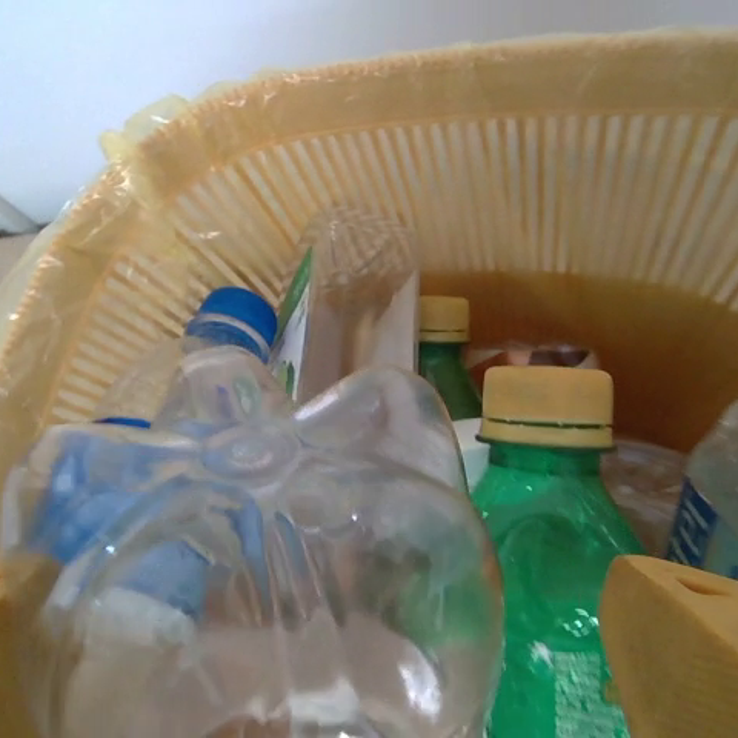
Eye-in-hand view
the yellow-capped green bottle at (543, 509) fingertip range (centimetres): 6.7
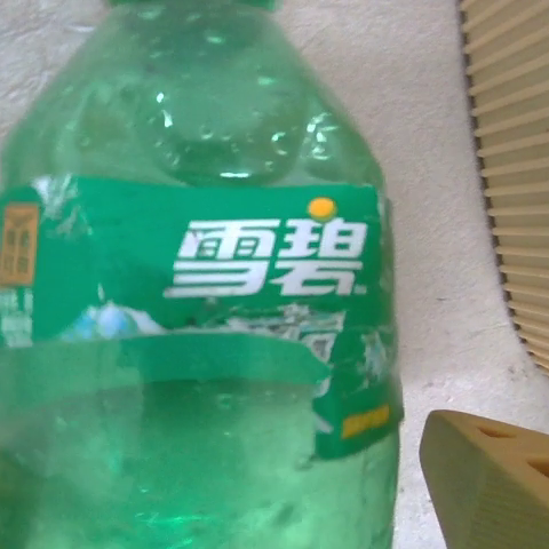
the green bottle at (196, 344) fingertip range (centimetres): 4.5
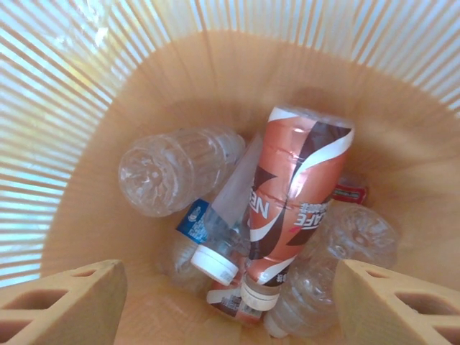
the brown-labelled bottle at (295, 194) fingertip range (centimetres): 10.7
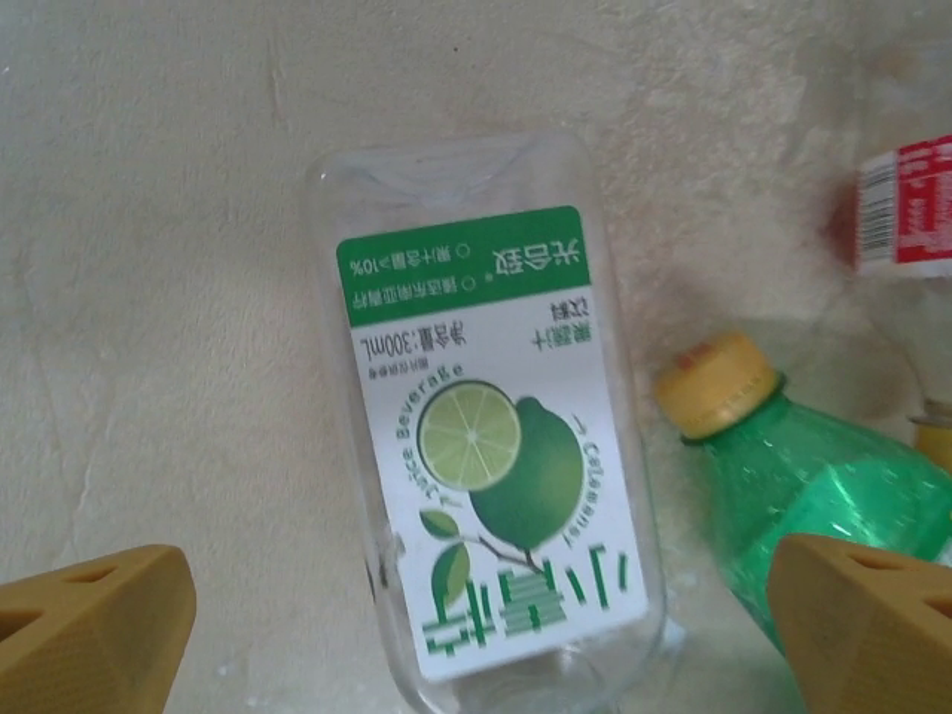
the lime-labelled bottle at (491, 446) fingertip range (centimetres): 3.2
